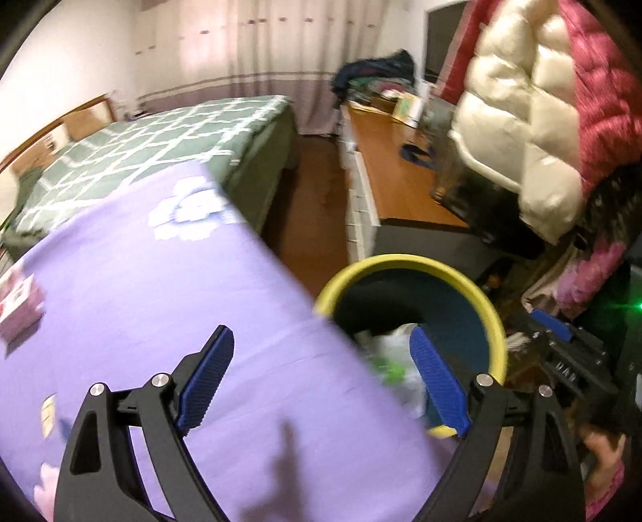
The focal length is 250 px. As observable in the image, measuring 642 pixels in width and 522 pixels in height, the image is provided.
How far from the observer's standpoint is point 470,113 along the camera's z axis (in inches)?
12.85

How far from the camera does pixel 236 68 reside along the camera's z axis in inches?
77.98

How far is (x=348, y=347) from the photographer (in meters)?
0.19

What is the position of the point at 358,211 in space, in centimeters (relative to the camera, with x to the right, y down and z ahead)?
(14.2, -19.4, 87.5)

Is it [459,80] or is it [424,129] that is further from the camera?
[424,129]

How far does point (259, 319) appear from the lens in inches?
7.71

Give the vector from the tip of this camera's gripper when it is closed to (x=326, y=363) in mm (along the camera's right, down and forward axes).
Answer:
(6, 38, 43)

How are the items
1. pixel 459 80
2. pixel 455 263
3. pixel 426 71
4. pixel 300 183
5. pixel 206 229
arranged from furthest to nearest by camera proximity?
pixel 300 183 > pixel 426 71 > pixel 455 263 > pixel 459 80 > pixel 206 229

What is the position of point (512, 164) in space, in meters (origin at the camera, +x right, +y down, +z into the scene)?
(0.314, -0.162, 0.284)

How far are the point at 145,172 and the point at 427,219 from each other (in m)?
1.03

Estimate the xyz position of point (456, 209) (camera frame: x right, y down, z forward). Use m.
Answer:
(0.387, -0.156, 0.611)

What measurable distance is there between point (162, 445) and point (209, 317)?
162 millimetres

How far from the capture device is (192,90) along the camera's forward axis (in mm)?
2090

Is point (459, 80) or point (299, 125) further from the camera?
point (299, 125)

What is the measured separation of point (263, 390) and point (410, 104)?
1.64 metres

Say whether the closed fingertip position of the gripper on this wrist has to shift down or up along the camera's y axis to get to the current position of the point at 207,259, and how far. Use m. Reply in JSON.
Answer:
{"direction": "up", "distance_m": 0.040}

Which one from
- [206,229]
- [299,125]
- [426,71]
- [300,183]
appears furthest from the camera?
[299,125]

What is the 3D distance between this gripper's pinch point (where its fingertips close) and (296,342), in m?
0.06

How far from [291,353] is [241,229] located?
157 mm

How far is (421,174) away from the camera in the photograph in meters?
0.78

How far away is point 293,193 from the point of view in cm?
176.0

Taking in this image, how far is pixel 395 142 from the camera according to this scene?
3.313 ft

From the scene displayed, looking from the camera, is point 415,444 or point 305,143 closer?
point 415,444

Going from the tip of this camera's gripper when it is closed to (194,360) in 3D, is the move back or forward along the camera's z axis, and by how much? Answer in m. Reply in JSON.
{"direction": "back", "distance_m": 0.051}

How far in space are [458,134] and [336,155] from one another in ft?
6.55

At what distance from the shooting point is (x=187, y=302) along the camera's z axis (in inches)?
7.91

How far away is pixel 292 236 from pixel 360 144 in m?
0.68
